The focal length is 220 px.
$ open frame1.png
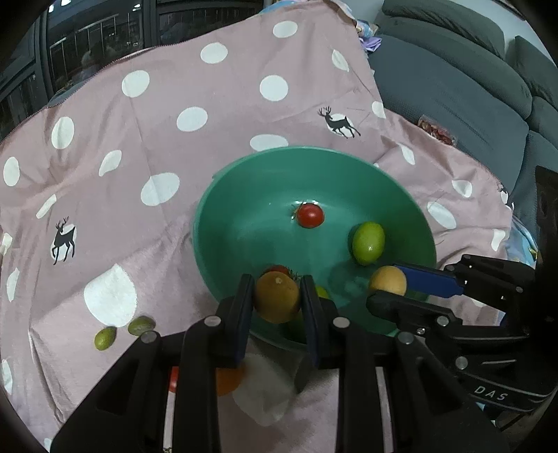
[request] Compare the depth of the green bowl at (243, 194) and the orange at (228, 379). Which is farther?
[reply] the green bowl
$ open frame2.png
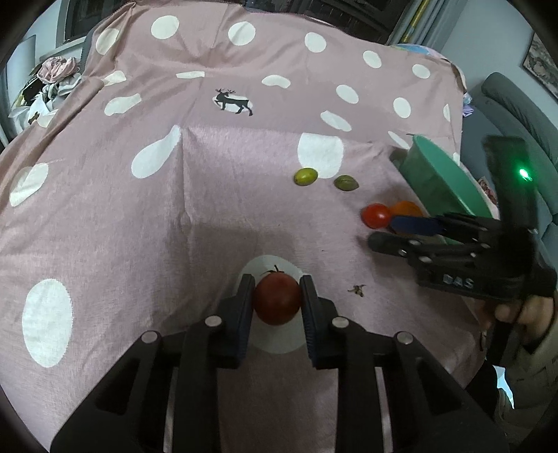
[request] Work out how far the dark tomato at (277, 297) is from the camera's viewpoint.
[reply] 4.1 inches
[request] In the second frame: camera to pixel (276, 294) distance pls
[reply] 4.1 inches
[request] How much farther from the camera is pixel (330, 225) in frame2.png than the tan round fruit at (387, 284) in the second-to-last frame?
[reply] 3.5 inches
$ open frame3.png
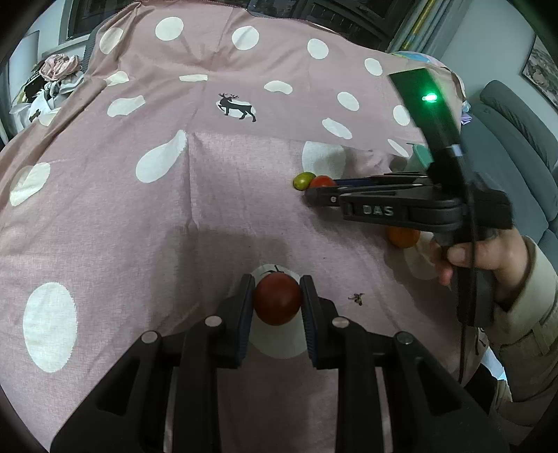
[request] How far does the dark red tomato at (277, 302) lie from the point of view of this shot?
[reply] 4.1 inches
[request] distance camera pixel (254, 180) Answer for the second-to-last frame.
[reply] 8.1 inches
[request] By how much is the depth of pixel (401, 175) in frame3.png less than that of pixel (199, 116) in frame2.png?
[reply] 2.1 inches
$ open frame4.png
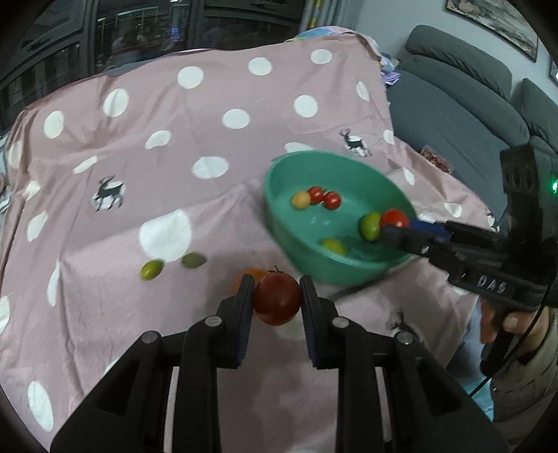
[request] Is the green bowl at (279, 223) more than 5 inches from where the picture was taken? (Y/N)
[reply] Y
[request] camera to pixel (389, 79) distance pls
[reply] 24.5 inches
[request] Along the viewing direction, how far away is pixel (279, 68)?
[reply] 19.7 inches
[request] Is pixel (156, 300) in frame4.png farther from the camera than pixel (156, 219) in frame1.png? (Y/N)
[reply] N
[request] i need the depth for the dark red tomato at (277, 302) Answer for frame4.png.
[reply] 4.0 inches
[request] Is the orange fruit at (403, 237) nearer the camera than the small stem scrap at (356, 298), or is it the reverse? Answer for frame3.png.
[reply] the small stem scrap
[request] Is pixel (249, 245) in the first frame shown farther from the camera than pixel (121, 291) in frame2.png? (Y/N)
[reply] Y
